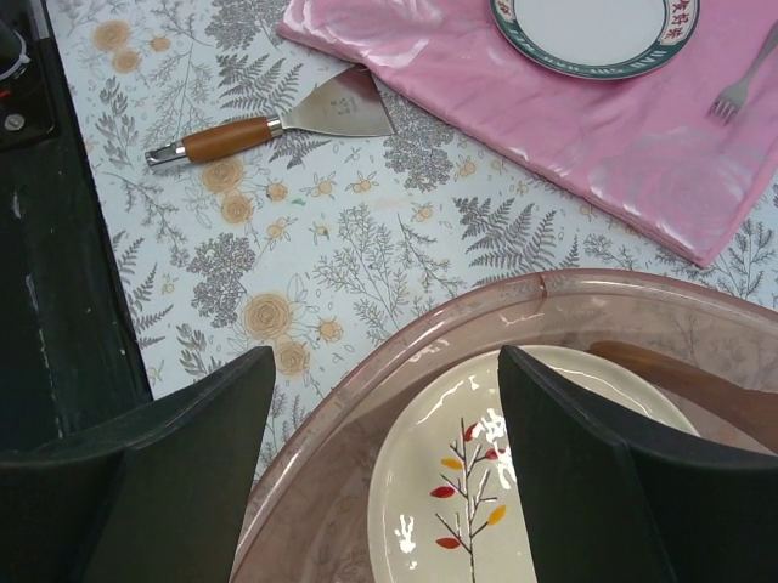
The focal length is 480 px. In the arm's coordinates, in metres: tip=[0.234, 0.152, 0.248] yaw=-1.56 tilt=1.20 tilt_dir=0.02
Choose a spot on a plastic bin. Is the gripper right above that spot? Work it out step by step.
Plastic bin: pixel (353, 383)
Where the gripper would land: (392, 409)
Offset right in the image ≈ -0.017 m
Offset up in the image ≈ 0.004 m
Image right, in the arm's axes = (cos(yaw), sin(yaw)) = (cos(-1.56), sin(-1.56)) = (0.011, -1.000)
Image up, in the arm's axes = (-sin(yaw), cos(yaw)) = (1.000, 0.011)
Move = offset right × image right + offset up × image up = -0.017 × (0.011, -1.000) + 0.004 × (1.000, 0.011) = (0.004, 0.017) m
New position = tip + move = (0.234, 0.152) + (0.004, 0.017) = (0.238, 0.169) m
Length of the move = √(0.004² + 0.017²) = 0.017 m
Lined up (within 0.02 m)? 0.017 < 0.02, so yes
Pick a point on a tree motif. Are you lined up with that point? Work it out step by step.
Tree motif: pixel (462, 498)
Where the gripper would land: (392, 409)
Offset right in the image ≈ 0.041 m
Offset up in the image ≈ -0.052 m
Image right, in the arm's axes = (cos(yaw), sin(yaw)) = (cos(-1.56), sin(-1.56)) = (0.011, -1.000)
Image up, in the arm's axes = (-sin(yaw), cos(yaw)) = (1.000, 0.011)
Move = offset right × image right + offset up × image up = 0.041 × (0.011, -1.000) + (-0.052) × (1.000, 0.011) = (-0.052, -0.042) m
New position = tip + move = (0.234, 0.152) + (-0.052, -0.042) = (0.182, 0.110) m
Length of the move = √((-0.052)² + (-0.042)²) = 0.067 m
Lined up (within 0.02 m)? 0.067 ≥ 0.02, so no
